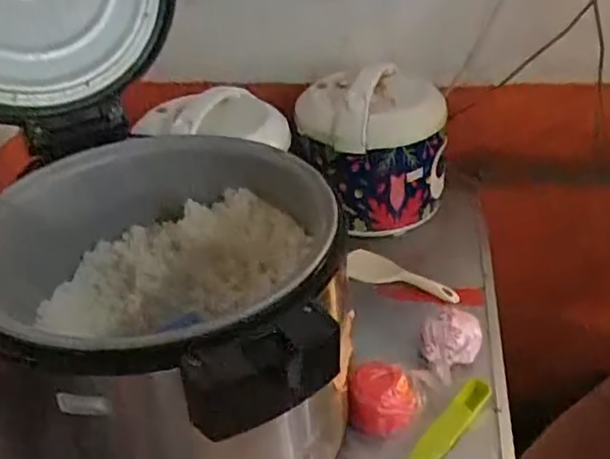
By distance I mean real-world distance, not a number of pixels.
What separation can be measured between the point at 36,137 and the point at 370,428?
1.762 feet

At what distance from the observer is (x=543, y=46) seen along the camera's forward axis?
1.123m

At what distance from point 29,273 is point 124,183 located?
149 mm

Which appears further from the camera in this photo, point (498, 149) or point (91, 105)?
point (498, 149)

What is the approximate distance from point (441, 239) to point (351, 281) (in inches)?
11.09

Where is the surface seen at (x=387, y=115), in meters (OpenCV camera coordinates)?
(0.142, -0.195, 1.112)

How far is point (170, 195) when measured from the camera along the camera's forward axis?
0.793 meters

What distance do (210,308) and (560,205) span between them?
0.698 metres

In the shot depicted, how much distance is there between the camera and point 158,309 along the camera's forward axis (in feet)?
2.502

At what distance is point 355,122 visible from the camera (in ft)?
3.876

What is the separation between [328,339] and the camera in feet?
1.699

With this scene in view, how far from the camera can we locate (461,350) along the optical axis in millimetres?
864

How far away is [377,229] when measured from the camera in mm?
1118

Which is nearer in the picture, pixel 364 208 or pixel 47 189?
pixel 47 189

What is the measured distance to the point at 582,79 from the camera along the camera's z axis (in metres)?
1.298

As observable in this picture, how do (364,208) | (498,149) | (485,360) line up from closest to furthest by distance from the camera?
(485,360) < (364,208) < (498,149)

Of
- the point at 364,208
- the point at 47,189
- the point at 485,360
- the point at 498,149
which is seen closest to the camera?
the point at 47,189

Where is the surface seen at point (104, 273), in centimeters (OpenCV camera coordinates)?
(-24.1, 5.3, 78.0)

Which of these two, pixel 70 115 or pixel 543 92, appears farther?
pixel 543 92

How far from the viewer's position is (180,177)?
78.0 cm

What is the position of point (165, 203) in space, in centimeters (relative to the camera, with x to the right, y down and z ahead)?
(-17.2, -3.2, 79.9)

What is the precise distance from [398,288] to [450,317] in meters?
0.151

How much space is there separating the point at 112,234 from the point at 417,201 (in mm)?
526
